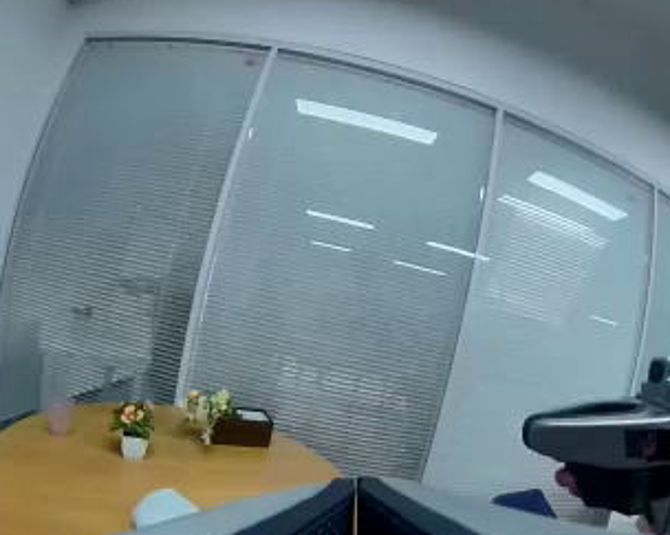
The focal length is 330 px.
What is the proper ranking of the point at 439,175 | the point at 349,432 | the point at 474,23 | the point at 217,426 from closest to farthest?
the point at 217,426 < the point at 349,432 < the point at 439,175 < the point at 474,23

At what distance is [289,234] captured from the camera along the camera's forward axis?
57.90 inches

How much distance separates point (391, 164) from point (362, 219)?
30.8cm

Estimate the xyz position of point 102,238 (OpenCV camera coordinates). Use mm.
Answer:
(-1107, -162, 1445)

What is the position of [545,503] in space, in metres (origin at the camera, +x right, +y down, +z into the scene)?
(0.758, 0.838, 0.874)

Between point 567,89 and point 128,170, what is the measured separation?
2517 millimetres

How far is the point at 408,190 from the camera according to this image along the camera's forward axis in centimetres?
152.8

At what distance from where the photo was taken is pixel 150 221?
1.463 meters

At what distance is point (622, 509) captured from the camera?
0.517 ft

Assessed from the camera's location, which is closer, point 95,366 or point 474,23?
point 95,366

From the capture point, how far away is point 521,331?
57.73 inches

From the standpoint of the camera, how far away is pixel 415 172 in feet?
5.062

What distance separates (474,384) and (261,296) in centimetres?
106.9

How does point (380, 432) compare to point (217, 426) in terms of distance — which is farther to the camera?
point (380, 432)

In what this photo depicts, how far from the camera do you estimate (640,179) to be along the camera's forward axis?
5.464ft

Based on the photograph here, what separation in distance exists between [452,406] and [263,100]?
1718 mm

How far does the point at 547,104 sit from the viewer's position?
1.684 metres

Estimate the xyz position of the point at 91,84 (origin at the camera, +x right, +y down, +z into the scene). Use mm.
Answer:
(-1338, -1040, 1553)

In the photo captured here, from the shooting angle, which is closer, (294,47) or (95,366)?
(95,366)

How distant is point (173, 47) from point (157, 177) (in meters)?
0.767

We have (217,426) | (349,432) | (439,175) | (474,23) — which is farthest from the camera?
(474,23)

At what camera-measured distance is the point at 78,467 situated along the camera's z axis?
63.8 cm

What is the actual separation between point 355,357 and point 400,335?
221 millimetres
